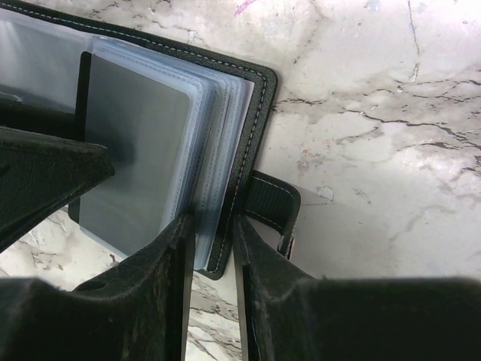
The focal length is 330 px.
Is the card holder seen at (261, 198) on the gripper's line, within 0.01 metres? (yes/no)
no

